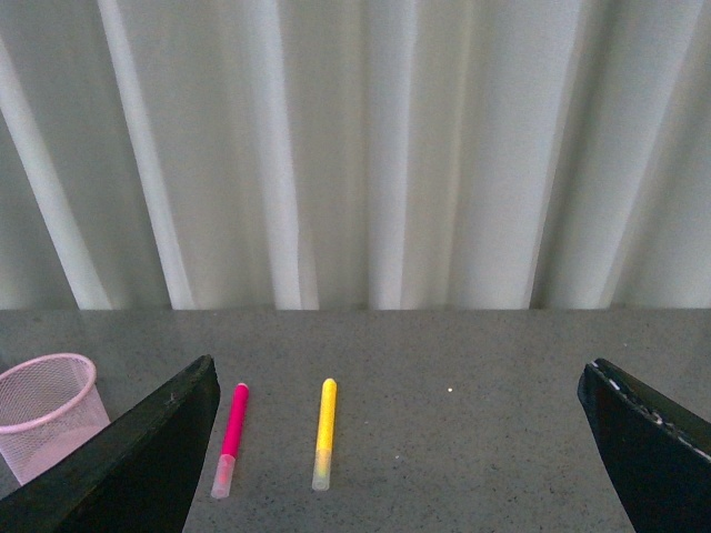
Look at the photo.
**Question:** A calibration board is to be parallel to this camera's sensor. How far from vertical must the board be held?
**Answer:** approximately 28°

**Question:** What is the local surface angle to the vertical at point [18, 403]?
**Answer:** approximately 24°

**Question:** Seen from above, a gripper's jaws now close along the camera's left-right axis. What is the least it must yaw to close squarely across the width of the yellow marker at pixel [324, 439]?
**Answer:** approximately 2°

